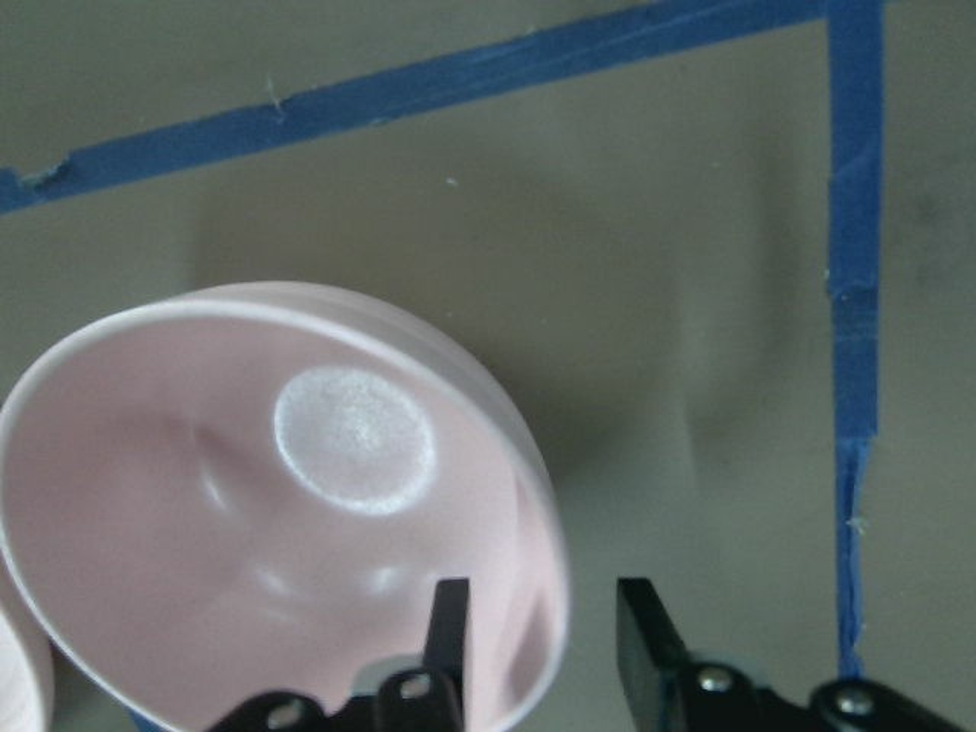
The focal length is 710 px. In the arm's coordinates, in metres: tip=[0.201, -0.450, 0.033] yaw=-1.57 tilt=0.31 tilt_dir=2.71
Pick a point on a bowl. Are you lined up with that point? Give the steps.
Bowl: pixel (249, 471)
Spot straight below the gripper: (543, 623)
Offset right in the picture ≈ -0.085 m
Offset up in the picture ≈ 0.014 m
Picture right, in the arm's axes = (cos(yaw), sin(yaw)) = (cos(-1.57), sin(-1.57)) = (0.001, -1.000)
Picture up, in the arm's axes = (-sin(yaw), cos(yaw)) = (1.000, 0.001)
Move = offset right × picture right + offset up × picture up = -0.085 × (0.001, -1.000) + 0.014 × (1.000, 0.001) = (0.014, 0.085) m
New position = tip + move = (0.201, -0.450) + (0.014, 0.085) = (0.215, -0.365) m
Distance to move = √(0.014² + 0.085²) = 0.086 m
Lined up (within 0.02 m)? 0.086 ≥ 0.02, so no
